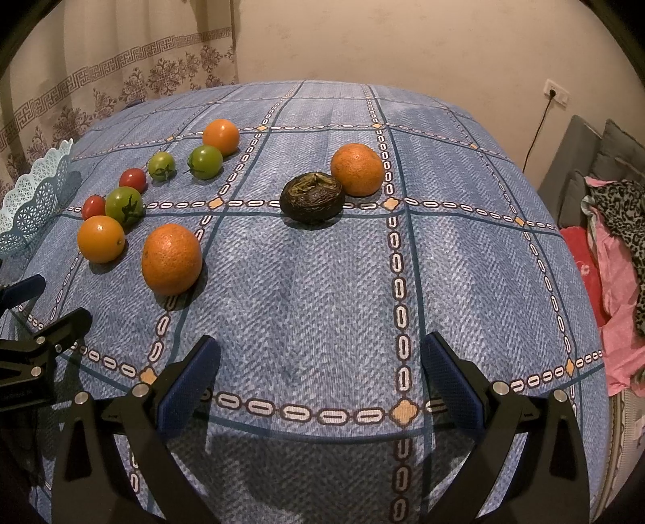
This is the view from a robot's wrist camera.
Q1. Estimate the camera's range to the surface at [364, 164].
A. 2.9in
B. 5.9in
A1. B. 5.9in

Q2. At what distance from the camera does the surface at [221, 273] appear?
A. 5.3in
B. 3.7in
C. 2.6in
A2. A. 5.3in

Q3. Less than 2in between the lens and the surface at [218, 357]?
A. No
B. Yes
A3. A. No

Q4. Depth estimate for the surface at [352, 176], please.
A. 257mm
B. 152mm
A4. B. 152mm

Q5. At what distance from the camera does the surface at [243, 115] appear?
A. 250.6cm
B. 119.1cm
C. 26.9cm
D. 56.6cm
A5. C. 26.9cm

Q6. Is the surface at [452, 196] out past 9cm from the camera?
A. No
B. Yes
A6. B. Yes

